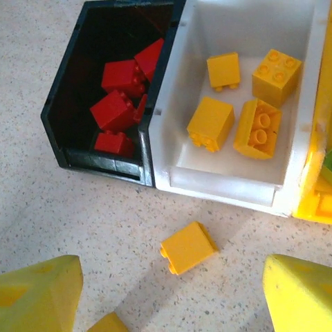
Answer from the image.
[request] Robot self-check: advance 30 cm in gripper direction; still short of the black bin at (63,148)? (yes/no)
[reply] No
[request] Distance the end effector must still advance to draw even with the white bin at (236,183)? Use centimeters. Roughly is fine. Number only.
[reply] 13
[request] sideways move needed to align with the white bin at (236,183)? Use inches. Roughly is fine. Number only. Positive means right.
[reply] 2
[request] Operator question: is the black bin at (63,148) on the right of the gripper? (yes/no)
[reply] No
